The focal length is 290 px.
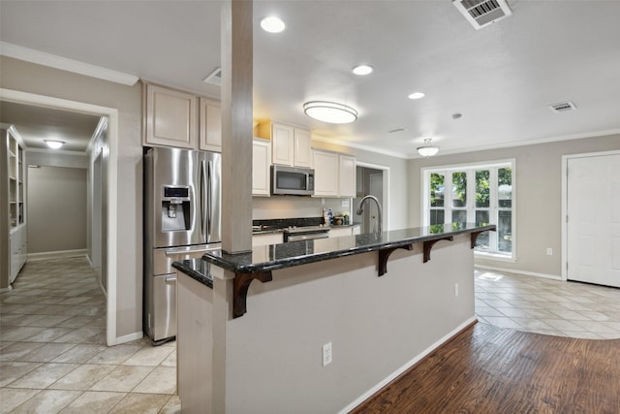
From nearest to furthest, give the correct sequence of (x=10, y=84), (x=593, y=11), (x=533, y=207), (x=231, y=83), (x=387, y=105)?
(x=231, y=83) → (x=593, y=11) → (x=10, y=84) → (x=387, y=105) → (x=533, y=207)

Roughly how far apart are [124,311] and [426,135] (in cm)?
467

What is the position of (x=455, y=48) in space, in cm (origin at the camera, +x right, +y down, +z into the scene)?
(108, -117, 217)

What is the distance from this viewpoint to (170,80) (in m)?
2.77

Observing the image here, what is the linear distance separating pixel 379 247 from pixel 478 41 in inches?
65.8

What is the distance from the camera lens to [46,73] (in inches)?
92.1

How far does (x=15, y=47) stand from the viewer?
7.07 ft

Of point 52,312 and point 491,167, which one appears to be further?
point 491,167

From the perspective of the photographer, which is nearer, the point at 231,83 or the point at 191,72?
the point at 231,83

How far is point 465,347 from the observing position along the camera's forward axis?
2.49 m

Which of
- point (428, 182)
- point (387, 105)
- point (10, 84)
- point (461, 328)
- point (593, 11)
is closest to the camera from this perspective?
point (593, 11)

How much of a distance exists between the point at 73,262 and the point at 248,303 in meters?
6.95

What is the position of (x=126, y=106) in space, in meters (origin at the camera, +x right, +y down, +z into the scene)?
(-1.68, -0.92, 2.70)

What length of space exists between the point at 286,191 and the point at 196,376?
278 centimetres

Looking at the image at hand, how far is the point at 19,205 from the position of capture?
5.25 meters

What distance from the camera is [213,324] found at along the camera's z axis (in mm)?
1269

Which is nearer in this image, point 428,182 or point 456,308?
point 456,308

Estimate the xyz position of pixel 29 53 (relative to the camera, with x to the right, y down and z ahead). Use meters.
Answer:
(-2.13, -1.16, 2.23)

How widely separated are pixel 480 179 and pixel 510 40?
14.5 ft

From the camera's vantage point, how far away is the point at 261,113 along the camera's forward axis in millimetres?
3701

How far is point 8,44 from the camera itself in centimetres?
213

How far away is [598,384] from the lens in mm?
1994

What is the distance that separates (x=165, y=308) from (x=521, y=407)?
2.76 m
